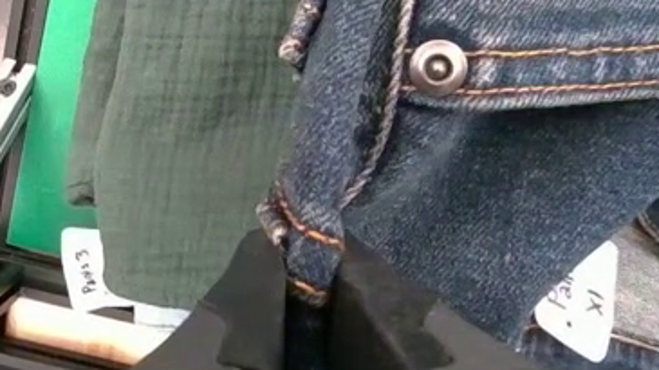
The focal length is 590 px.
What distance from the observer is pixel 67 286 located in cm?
29.4

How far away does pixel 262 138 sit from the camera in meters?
0.234

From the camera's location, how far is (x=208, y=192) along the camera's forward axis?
235 mm

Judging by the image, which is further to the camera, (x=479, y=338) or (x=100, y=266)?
(x=100, y=266)

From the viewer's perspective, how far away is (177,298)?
0.776 feet

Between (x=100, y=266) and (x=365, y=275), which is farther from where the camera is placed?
(x=100, y=266)

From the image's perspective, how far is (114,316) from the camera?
0.326 m

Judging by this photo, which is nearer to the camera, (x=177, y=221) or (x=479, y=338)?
(x=479, y=338)

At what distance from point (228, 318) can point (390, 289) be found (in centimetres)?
2.2

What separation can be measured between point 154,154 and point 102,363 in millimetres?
166

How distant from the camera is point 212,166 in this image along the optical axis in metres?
0.235

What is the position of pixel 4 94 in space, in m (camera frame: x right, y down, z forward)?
(-0.179, -0.049, 0.296)

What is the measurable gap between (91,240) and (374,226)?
0.216m

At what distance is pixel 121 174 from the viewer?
0.763 feet

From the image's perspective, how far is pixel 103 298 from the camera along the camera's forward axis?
0.966 feet

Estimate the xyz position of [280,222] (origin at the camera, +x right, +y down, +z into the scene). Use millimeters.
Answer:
(-8, 6, 91)

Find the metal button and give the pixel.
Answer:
(443,64)

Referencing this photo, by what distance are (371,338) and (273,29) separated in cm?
17.4
